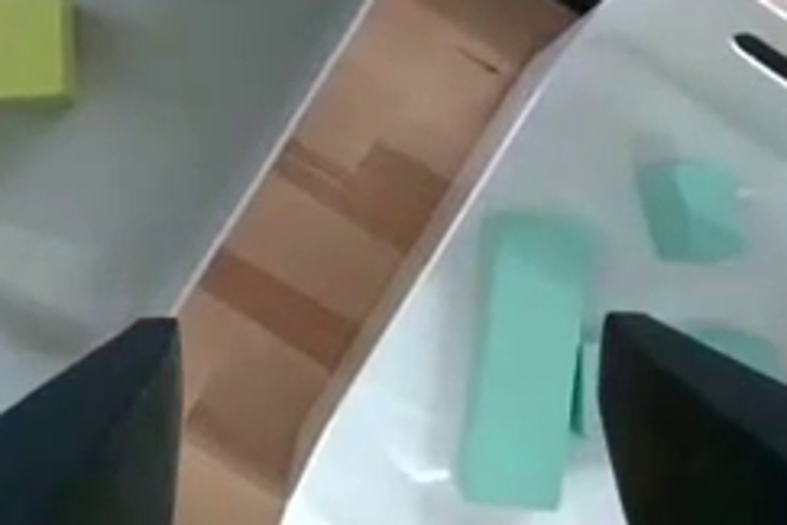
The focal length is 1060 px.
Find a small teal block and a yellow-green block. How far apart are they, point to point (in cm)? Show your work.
Small teal block: pixel (684, 186), depth ~ 34.7 cm
Yellow-green block: pixel (14, 50), depth ~ 30.8 cm
Gap in the image plane ~ 21.4 cm
Depth gap = 34.7 - 30.8 = 3.9 cm
Straight-line distance = sqrt(gap in the image plane**2 + depth gap**2) = sqrt(21.4**2 + 3.9**2) = 21.8 cm
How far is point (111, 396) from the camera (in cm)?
8.5
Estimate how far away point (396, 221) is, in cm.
34.5
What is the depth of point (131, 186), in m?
0.336
